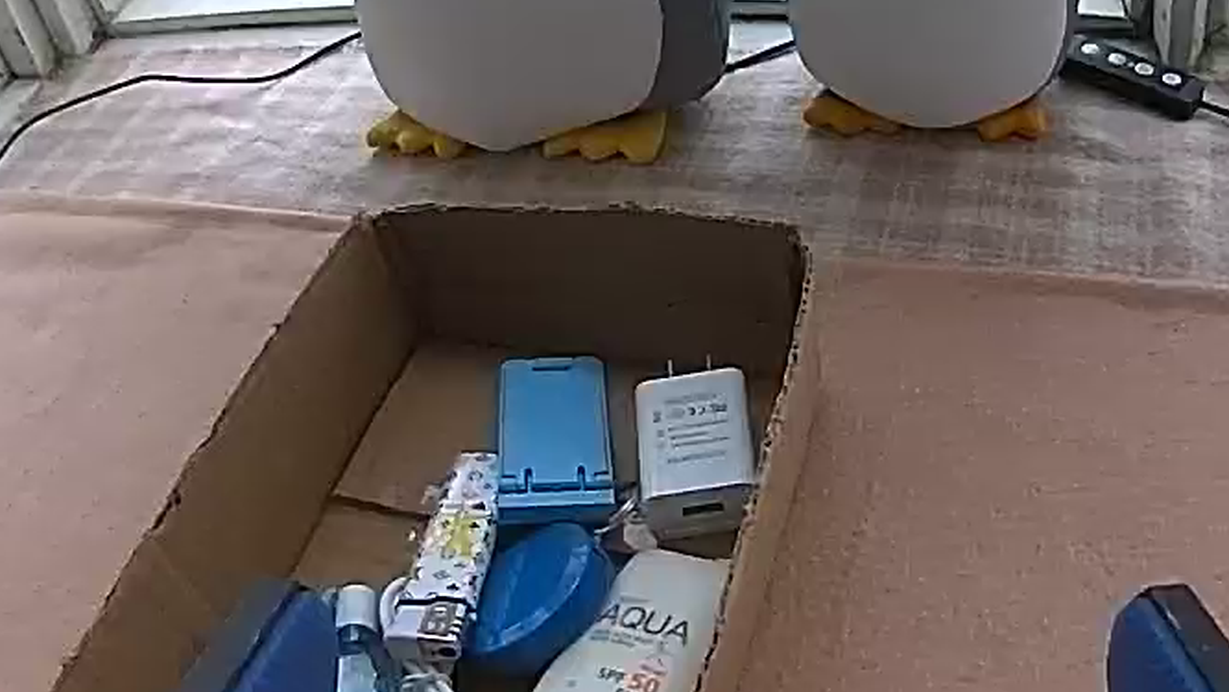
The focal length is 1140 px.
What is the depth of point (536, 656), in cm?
30.0
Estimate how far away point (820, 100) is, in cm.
50.1
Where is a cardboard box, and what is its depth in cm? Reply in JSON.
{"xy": [358, 401], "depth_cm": 39.4}
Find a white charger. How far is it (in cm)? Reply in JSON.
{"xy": [696, 417], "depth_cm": 34.7}
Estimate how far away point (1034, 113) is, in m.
0.475
